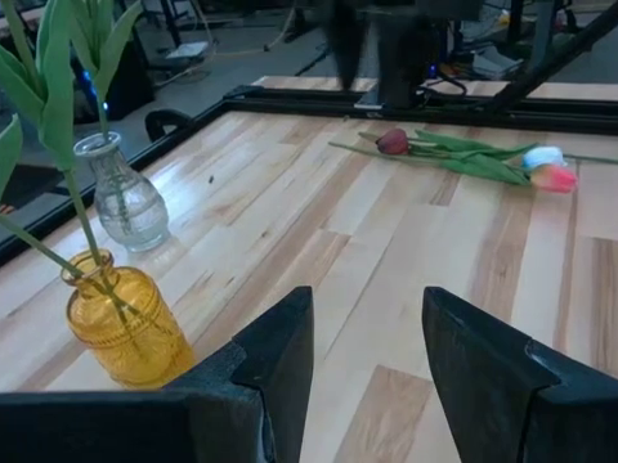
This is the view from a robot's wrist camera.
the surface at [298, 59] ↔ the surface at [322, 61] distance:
28cm
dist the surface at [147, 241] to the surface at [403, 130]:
41cm
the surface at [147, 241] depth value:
51cm
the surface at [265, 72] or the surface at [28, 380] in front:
the surface at [28, 380]
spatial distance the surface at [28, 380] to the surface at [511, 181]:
55cm
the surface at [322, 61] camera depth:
367cm
